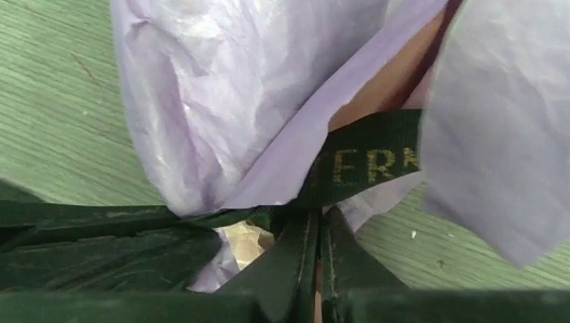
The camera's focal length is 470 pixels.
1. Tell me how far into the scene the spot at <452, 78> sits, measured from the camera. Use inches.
roughly 5.2 inches
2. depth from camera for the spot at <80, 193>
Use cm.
roughly 21.6 centimeters
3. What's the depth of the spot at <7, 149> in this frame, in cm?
roughly 22.1 centimeters
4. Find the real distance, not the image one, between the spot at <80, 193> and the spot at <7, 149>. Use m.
roughly 0.040 meters
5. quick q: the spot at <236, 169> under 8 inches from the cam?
yes
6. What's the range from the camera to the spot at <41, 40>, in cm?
roughly 19.6 centimeters
